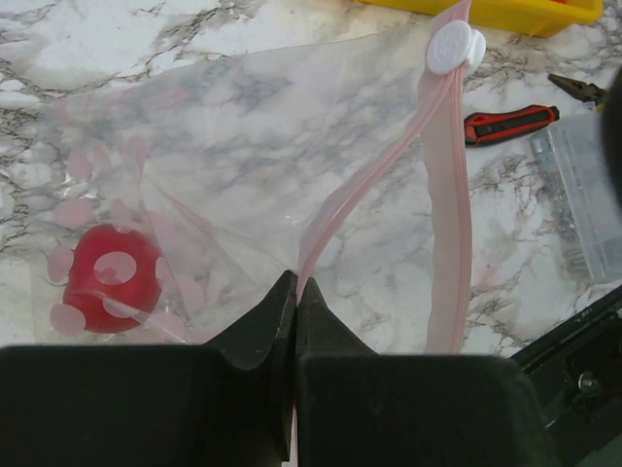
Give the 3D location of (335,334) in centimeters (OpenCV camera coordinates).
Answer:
(0.5, 2.2, 8.8)

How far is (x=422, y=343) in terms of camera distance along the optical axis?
0.409 meters

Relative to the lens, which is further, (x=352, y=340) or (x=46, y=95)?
(x=46, y=95)

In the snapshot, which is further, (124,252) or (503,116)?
(503,116)

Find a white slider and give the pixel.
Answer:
[455,47]

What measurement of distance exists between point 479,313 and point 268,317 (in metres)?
0.398

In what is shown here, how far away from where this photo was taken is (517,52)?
0.500m

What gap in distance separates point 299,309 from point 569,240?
497 millimetres

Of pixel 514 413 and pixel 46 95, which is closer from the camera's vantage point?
pixel 514 413

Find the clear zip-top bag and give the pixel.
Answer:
[242,146]

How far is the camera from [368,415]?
0.031 m

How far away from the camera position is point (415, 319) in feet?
1.346

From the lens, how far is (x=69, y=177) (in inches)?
13.06

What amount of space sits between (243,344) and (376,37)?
450 mm

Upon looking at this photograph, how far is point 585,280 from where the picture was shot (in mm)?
485

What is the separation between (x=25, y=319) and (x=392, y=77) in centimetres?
43.4

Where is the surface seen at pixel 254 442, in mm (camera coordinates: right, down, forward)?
(-10, 33, 62)

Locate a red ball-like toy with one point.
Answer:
[113, 277]

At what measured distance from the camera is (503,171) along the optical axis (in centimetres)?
46.8

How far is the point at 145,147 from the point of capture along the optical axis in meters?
0.353
